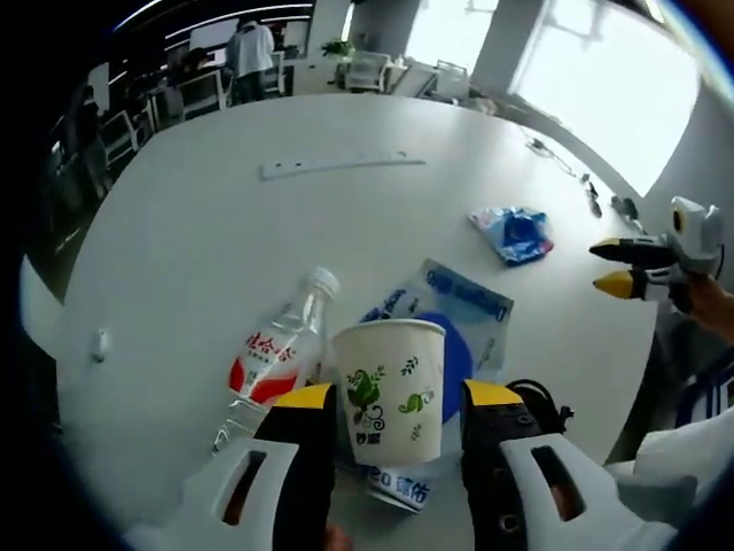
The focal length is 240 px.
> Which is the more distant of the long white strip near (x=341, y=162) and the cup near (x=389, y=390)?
The long white strip is further.
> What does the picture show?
A gripper with yellow-tipped black fingers is at a paper cup with a green leaf design, above a white table with a plastic bottle, blue and white packaging and a long white strip, in a room with chairs and bright windows.
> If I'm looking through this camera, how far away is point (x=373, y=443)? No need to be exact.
The depth is 4in.
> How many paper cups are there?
There is one paper cup.
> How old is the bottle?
I can't tell the bottle's age from the photo.
